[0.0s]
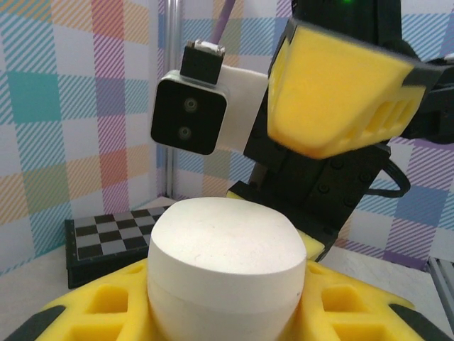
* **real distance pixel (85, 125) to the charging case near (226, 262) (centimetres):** 64.6
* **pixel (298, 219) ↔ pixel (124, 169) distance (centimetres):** 66.9
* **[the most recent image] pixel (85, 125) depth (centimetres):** 61.2
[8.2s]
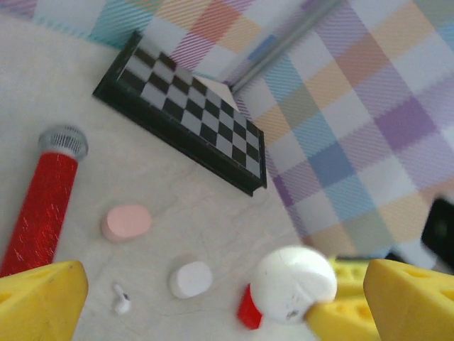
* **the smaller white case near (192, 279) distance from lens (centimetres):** 36.0
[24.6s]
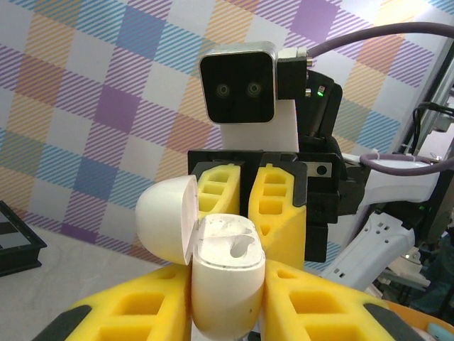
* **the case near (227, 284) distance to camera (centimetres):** 7.0
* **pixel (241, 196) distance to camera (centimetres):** 16.5
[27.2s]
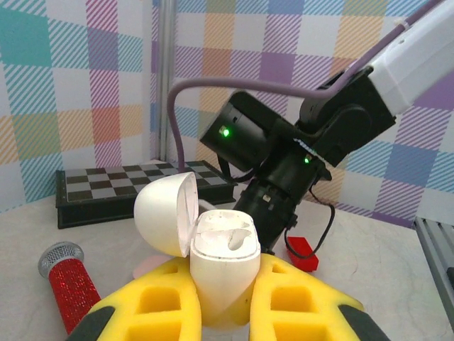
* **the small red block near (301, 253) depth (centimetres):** 43.2
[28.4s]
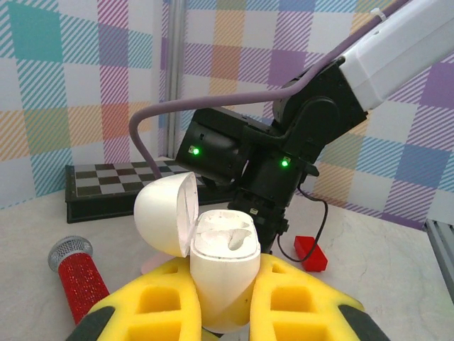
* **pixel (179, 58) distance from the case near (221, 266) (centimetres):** 84.8
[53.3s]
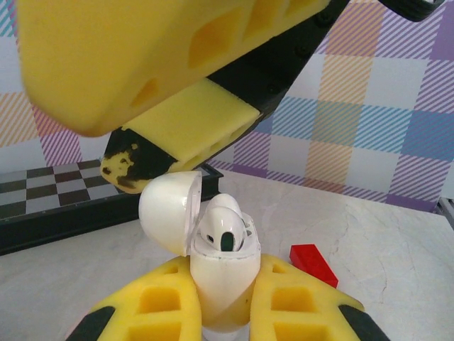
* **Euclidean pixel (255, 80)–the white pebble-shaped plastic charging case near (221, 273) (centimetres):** 8.1
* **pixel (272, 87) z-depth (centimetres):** 12.0
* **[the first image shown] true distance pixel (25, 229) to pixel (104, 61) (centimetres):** 38.7
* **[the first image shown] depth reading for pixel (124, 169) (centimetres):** 74.3
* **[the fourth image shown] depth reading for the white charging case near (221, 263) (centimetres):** 7.0
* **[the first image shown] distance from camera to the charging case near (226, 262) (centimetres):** 5.5
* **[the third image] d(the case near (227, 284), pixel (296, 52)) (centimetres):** 14.4
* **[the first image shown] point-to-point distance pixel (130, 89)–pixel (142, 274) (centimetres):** 71.6
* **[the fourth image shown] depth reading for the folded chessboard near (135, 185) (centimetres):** 56.5
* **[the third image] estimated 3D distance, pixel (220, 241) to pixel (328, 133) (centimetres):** 22.1
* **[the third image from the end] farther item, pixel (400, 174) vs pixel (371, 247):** pixel (400, 174)
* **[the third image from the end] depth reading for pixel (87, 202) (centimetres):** 48.1
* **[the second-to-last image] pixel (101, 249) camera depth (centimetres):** 41.7
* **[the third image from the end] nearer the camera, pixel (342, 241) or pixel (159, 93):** pixel (342, 241)
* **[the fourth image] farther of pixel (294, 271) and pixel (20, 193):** pixel (20, 193)
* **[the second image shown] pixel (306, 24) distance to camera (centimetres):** 67.7
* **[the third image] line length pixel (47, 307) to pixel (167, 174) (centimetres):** 35.3
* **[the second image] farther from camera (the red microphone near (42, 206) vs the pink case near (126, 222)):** pink case
